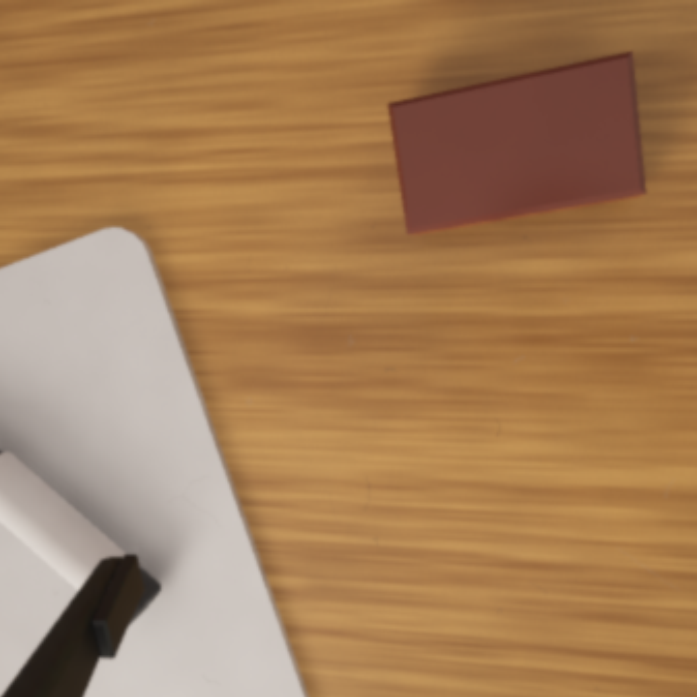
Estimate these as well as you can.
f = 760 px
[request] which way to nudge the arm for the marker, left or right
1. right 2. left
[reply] 2.
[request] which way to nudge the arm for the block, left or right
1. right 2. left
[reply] 1.
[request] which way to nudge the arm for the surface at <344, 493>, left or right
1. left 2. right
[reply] 1.
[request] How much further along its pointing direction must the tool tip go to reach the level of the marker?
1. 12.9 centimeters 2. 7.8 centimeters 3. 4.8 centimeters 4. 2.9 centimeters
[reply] 2.
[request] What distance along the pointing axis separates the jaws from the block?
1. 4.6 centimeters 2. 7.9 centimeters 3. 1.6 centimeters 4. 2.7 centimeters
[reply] 2.
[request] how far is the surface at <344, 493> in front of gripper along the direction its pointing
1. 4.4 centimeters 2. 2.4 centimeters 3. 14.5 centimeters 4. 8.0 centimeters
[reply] 4.
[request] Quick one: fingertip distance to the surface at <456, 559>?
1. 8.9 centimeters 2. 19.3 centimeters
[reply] 1.
